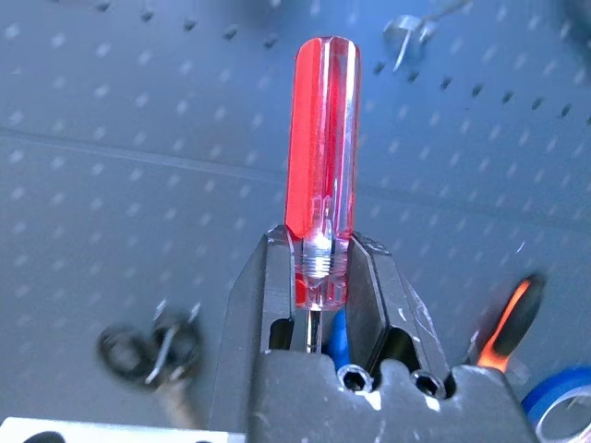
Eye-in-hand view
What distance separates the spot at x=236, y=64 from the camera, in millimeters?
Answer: 219 mm.
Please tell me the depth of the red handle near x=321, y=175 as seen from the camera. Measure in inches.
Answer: 4.5 in.
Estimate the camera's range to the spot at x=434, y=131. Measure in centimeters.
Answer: 24.3 cm.
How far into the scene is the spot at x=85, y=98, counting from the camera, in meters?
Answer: 0.217 m.
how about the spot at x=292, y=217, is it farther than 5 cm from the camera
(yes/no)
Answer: Yes.
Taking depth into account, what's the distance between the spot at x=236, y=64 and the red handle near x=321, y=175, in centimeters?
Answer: 13.9 cm.
